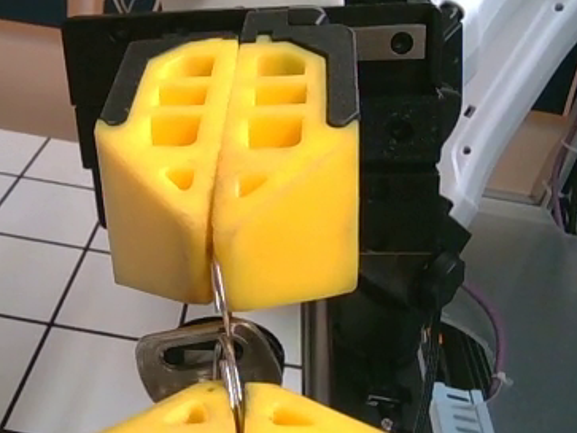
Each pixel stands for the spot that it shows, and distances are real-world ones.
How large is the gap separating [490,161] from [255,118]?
13.57 inches

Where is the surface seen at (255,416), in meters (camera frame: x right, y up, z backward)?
(-0.004, -0.025, -0.081)

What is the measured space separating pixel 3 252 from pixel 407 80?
1.520ft

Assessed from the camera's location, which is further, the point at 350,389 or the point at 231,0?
the point at 350,389

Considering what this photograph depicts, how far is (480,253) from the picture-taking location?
26.78 inches

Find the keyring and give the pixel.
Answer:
(224, 309)

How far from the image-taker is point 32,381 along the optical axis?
1.413ft

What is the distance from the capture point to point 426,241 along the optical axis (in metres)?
0.18

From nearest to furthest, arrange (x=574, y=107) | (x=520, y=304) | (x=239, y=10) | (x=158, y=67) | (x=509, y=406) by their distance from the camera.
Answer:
(x=158, y=67) < (x=239, y=10) < (x=509, y=406) < (x=520, y=304) < (x=574, y=107)

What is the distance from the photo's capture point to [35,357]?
44.8 cm

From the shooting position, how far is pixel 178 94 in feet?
0.42

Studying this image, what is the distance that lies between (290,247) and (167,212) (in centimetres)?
2.1

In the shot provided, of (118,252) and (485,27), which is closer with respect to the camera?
(118,252)

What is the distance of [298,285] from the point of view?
0.364 ft

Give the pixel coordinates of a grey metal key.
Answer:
[178,363]

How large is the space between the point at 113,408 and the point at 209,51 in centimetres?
35.0

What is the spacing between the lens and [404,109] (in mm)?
170

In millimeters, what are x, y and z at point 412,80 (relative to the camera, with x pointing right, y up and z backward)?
(33, 37, -174)

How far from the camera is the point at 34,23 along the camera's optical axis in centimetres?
70.7
